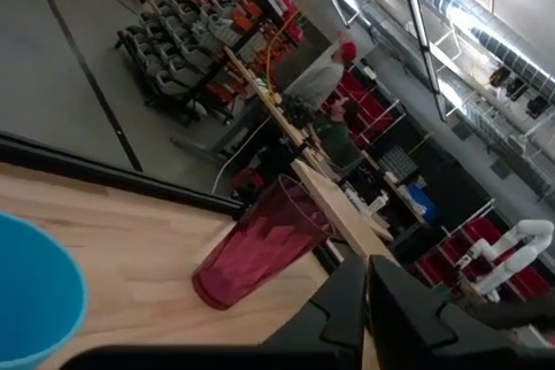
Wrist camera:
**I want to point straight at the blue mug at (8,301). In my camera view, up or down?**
down

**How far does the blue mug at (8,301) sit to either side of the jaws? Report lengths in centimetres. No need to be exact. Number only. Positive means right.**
-19

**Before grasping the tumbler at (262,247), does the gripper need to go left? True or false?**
true

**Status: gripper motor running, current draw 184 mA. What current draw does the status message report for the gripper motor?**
The gripper motor is drawing 184 mA.

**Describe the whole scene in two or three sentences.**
A tilted view shows a light wooden table with a see-through dark red cup on it and part of a blue, round-rimmed container at the left edge. Dark gripper fingers show at the bottom. Behind the table is a large workshop-like room with more workbenches, someone in a red cap, a white robot arm and exposed metal ducts overhead.

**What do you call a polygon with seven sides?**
A heptagon

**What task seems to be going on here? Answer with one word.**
Grasping

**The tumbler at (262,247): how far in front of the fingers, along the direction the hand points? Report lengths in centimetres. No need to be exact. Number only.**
27

